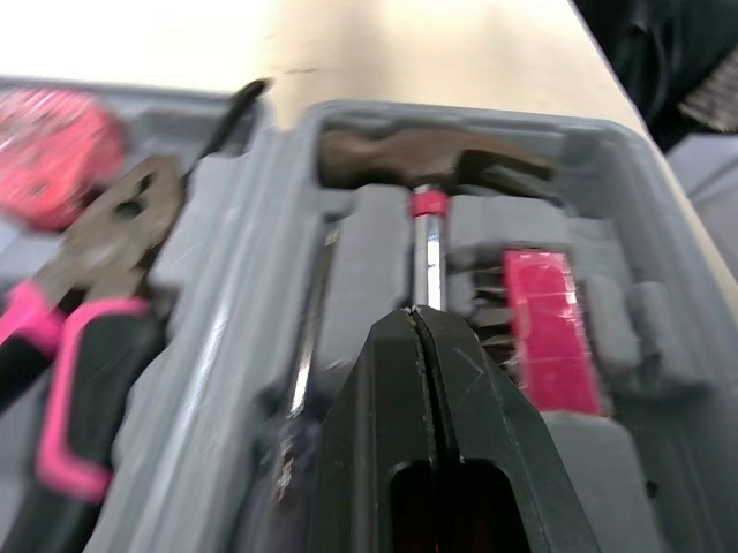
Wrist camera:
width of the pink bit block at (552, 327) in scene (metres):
0.02
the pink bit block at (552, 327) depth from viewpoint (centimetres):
11
